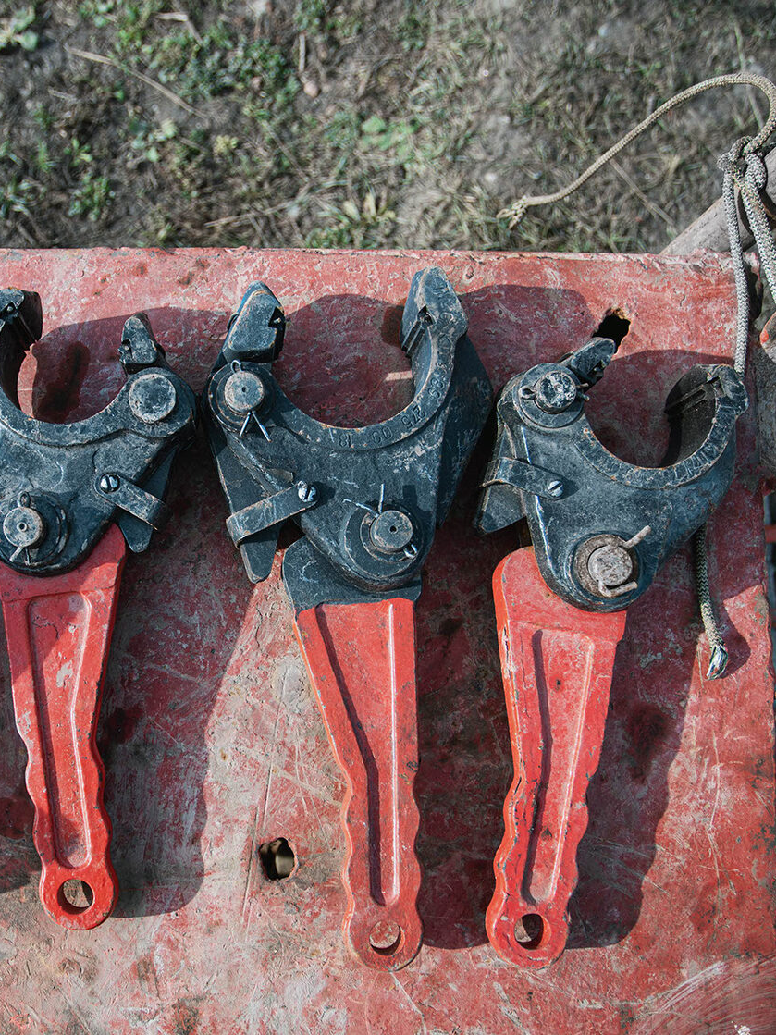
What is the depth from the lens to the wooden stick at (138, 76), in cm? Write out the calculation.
Edges: (69, 47), (205, 115)
Real span parallel to the image plane ≈ 12.8 cm
Span in the image = sqrt((205 - 69)^2 + (115 - 47)^2) = 152 px
Focal length ≈ 1170 px
Depth = focal length * real span / span in the image = 1170 * 12.8 / 152 = 98.5 cm
